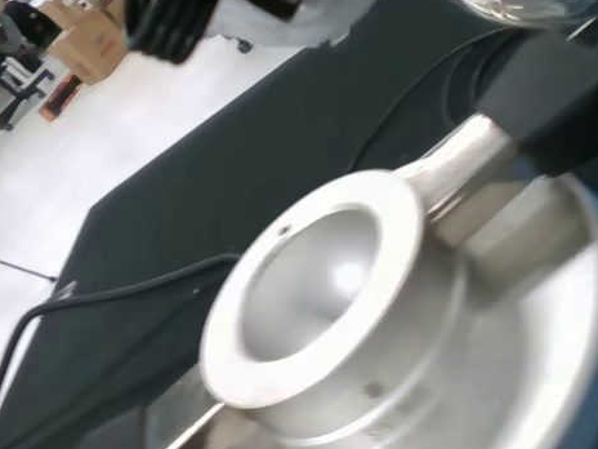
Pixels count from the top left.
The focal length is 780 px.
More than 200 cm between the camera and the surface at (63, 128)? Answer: yes
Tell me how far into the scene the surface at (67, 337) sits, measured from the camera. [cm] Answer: 64.8 cm
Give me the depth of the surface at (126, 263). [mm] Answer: 664 mm
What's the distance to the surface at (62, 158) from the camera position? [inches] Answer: 168.6 in
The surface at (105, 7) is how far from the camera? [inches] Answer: 198.1 in
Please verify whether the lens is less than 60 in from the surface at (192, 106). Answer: no
